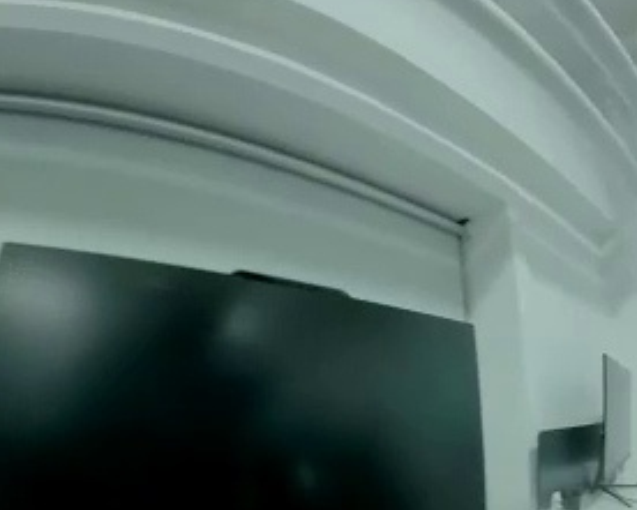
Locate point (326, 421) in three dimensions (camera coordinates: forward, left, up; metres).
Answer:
(0.292, -0.004, -0.149)

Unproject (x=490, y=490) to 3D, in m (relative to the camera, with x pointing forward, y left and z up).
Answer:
(0.788, -0.509, -0.682)

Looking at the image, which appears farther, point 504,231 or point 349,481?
point 504,231

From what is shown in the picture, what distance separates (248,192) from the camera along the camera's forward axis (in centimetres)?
93.2

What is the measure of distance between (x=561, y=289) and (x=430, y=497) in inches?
47.94

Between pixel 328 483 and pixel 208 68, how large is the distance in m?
0.857

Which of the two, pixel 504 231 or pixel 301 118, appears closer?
pixel 301 118

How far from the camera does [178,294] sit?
29.3cm

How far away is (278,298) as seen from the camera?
0.329 metres

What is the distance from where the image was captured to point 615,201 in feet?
5.112

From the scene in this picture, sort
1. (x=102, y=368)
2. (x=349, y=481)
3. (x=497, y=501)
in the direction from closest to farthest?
(x=102, y=368) < (x=349, y=481) < (x=497, y=501)

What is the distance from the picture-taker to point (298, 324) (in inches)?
12.82

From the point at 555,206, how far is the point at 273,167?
122.6 centimetres

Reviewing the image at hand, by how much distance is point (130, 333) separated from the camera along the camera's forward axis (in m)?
0.263

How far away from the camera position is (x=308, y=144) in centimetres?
99.8

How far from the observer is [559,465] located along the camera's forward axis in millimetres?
720

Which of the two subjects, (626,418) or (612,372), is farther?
(626,418)

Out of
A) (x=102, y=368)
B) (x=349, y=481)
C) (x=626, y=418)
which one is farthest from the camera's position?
(x=626, y=418)

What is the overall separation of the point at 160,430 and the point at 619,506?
118.2cm

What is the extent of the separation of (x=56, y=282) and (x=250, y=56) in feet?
2.482

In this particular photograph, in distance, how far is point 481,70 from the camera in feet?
3.931

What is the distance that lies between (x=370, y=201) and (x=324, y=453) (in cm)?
91.5

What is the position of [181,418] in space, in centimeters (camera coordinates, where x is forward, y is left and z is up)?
(24.7, 11.2, -12.1)
